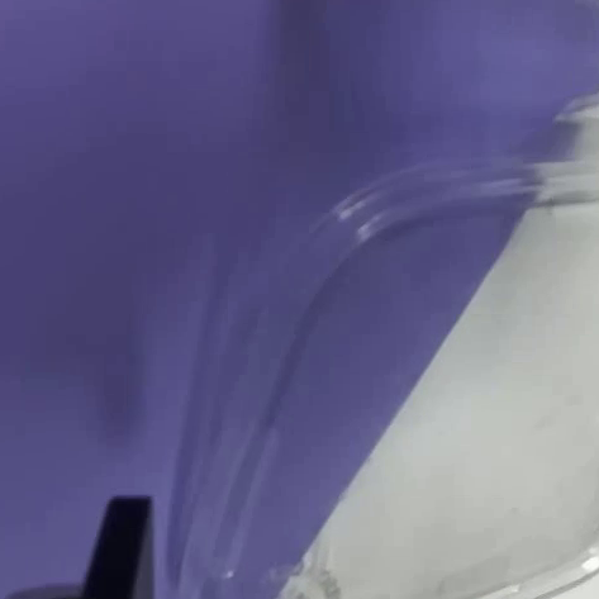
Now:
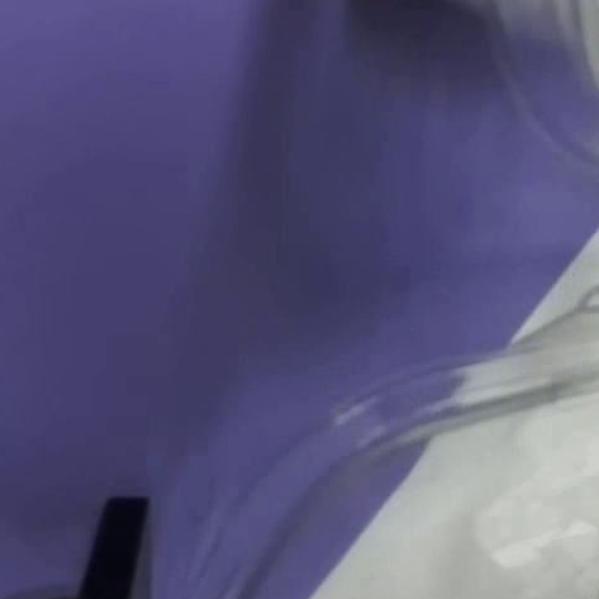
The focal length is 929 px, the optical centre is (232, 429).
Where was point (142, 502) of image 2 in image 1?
on the gripper
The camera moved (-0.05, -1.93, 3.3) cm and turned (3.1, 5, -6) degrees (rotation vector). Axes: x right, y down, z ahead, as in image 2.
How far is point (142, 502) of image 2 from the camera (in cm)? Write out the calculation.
Match in image 1: it moves with the camera, so can't triangulate
Depth by eye ≈ 15.1 cm
